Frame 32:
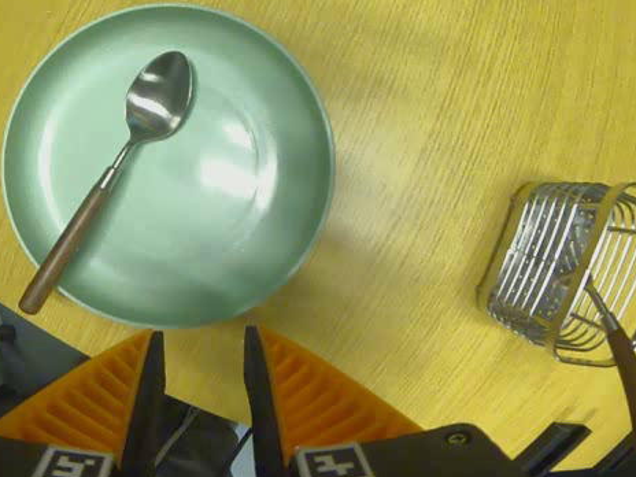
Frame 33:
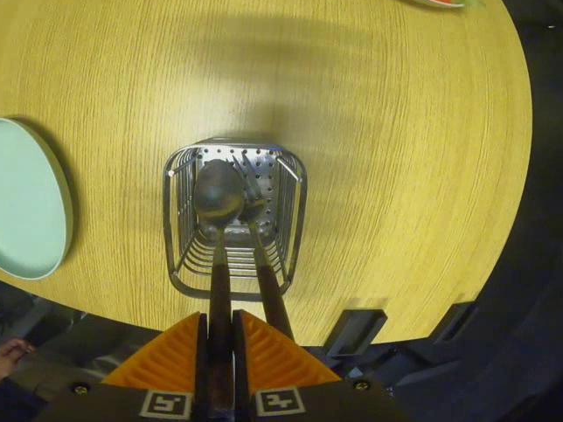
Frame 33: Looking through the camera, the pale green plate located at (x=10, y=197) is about 21.6 centimeters away.
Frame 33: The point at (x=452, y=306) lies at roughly 33.2 centimeters from the camera.
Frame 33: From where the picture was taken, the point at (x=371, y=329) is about 31.1 centimeters away.
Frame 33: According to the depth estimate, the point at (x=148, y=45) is 19.7 centimeters from the camera.
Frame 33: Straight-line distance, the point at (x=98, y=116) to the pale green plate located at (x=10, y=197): 16.1 centimeters.
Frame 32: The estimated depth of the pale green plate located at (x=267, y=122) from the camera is 25.2 centimeters.
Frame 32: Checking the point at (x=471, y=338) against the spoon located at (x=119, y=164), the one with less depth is the spoon located at (x=119, y=164).
